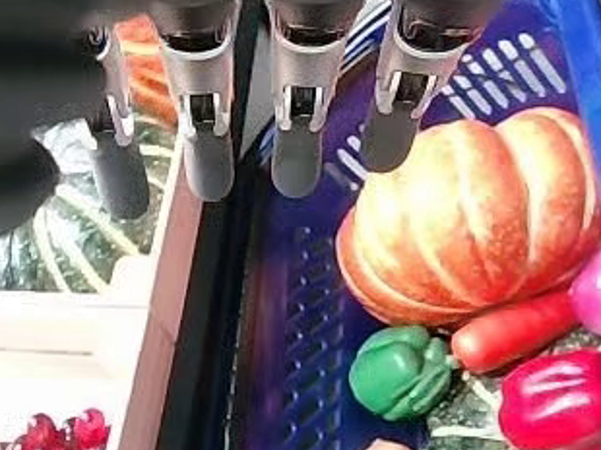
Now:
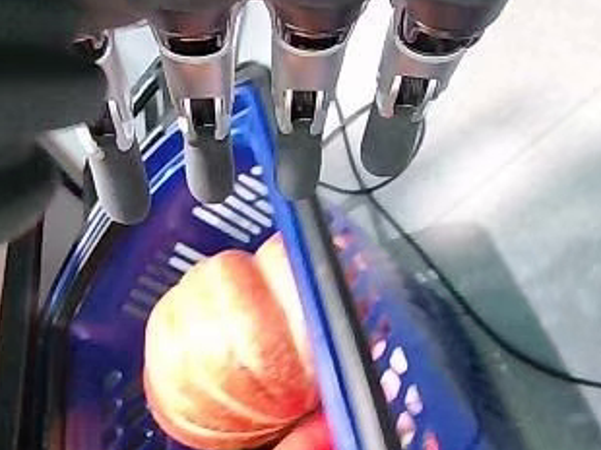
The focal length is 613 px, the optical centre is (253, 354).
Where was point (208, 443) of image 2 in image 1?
[394, 309]
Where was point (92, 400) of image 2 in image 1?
[283, 247]
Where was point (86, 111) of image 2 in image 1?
on the gripper
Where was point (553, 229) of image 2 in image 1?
out of view
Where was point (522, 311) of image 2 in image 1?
out of view
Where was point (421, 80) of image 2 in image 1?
on the gripper
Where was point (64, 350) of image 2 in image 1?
[269, 192]
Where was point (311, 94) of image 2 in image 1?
on the gripper
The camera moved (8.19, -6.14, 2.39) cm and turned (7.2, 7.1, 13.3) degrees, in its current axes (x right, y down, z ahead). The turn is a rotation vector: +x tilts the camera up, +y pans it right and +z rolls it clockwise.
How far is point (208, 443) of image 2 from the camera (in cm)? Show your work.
Same point in image 1: (394, 309)
Lens distortion: small
With the camera's turn undone = (394, 309) rotated by (-7.2, -7.1, -13.3) degrees = (311, 364)
Shift in x = 311 − 208 = 103 px
Pixels from centre = 311 − 253 = 58 px
Depth = (focal length × move right − pixels from centre × move ahead) ÷ shift = (613 × 8.19 − 58 × 2.39) ÷ 103 = (5020.47 − 138.62) ÷ 103 = 4881.85 ÷ 103 = 47.4 cm
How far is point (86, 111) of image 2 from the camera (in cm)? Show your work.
Same point in image 1: it moves with the camera, so can't triangulate
Depth by eye ≈ 5.8 cm
